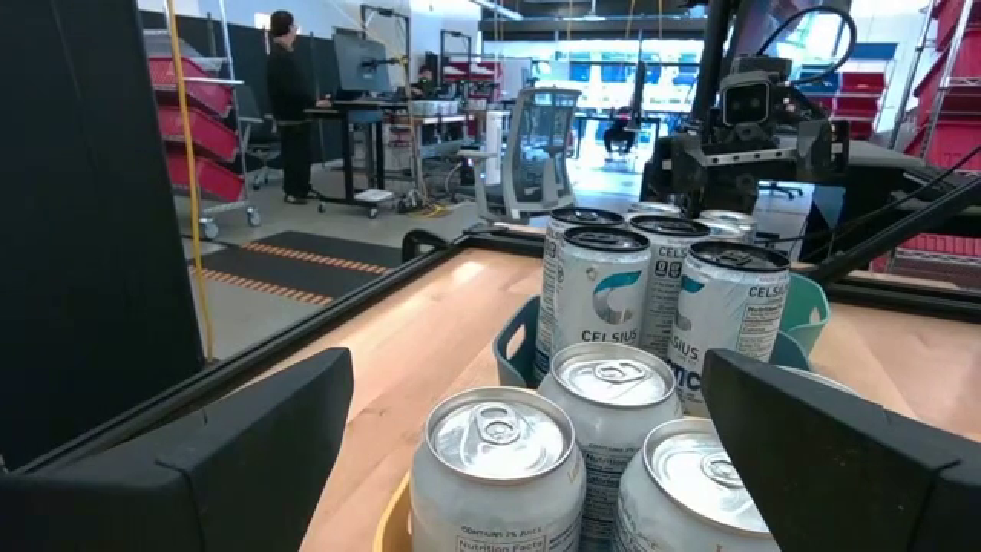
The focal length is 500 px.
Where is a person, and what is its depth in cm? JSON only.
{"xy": [288, 92], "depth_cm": 392.2}
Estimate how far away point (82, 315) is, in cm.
115.5
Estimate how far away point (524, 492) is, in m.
0.17
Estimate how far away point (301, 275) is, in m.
2.84
